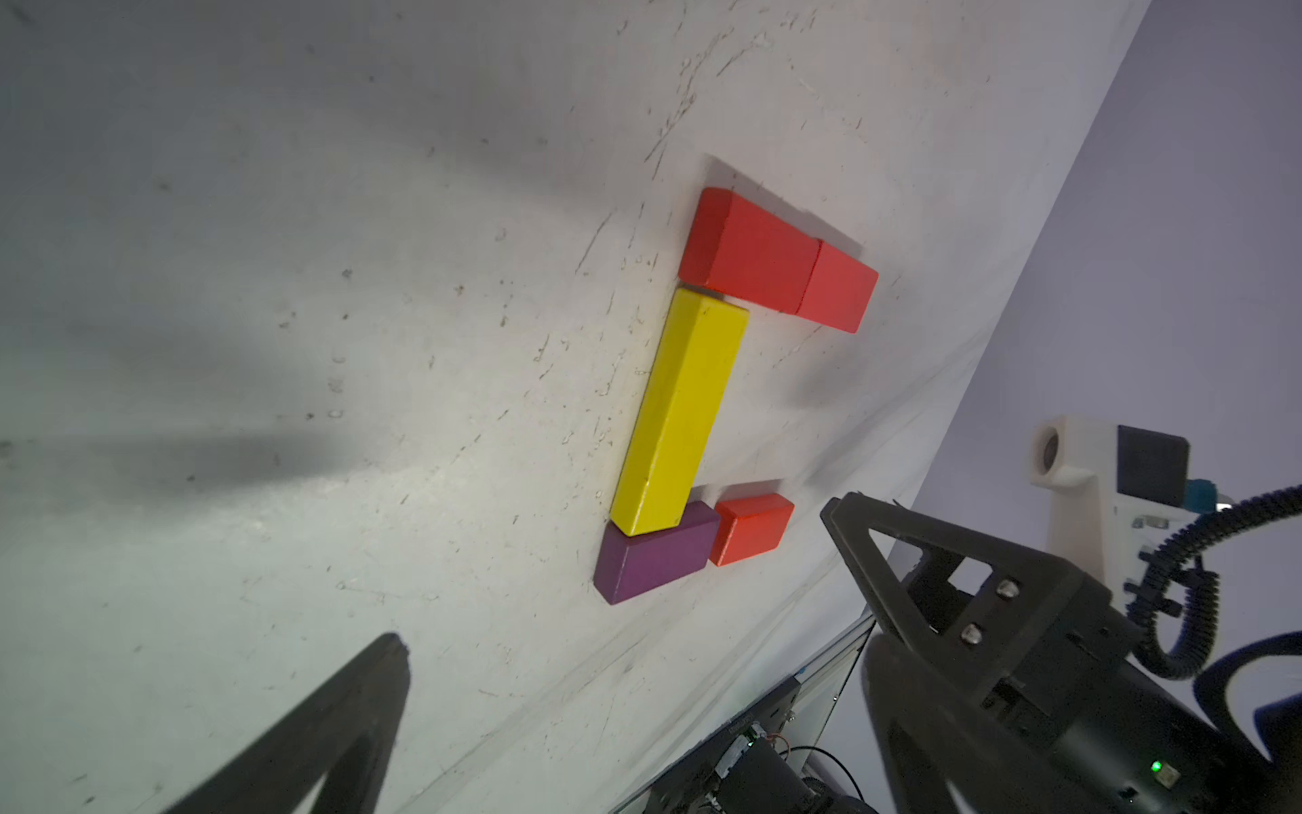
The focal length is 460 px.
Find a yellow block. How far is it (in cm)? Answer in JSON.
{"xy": [698, 349], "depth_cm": 16.0}
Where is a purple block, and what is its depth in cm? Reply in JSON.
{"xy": [644, 561], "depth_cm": 18.9}
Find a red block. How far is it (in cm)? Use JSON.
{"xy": [753, 524], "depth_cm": 23.9}
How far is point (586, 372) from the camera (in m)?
0.150
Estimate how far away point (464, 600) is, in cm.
15.4
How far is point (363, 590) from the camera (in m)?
0.129
